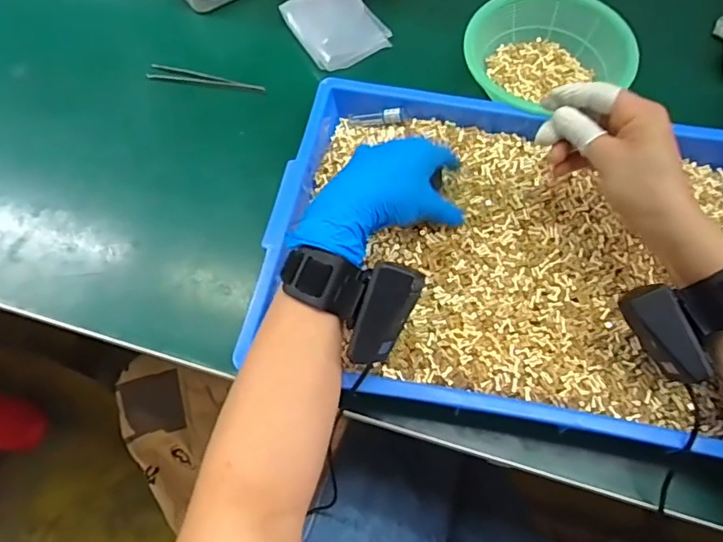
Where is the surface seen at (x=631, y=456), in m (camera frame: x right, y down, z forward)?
(0.213, 0.145, 0.398)

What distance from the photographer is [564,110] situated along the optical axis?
37.2 centimetres

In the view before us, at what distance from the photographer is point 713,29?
566 millimetres

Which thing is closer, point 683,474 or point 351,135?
point 683,474

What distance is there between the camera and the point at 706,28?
566mm

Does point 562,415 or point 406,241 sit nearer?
point 562,415

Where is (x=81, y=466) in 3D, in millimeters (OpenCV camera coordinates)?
(-611, 431, 1196)

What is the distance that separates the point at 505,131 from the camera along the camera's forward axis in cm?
49.9

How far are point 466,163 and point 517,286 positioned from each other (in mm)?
136

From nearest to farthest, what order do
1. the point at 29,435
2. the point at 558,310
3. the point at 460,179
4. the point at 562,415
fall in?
the point at 562,415
the point at 558,310
the point at 460,179
the point at 29,435

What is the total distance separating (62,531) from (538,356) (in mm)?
1171

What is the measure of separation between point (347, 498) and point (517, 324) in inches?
10.67

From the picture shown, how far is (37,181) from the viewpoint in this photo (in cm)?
54.3

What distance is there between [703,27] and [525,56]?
0.713 ft

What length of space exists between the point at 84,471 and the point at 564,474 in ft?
3.751

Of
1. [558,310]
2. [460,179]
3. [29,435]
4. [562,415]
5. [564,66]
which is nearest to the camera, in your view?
[562,415]

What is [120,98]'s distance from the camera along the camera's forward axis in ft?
1.896

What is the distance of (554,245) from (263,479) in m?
0.290

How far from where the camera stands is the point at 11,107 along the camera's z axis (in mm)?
576

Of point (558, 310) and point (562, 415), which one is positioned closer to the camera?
point (562, 415)

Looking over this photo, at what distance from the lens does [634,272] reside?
1.366 ft

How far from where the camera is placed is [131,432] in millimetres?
1066

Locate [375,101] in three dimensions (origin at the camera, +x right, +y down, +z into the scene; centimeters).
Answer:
(1.5, -16.6, 51.1)
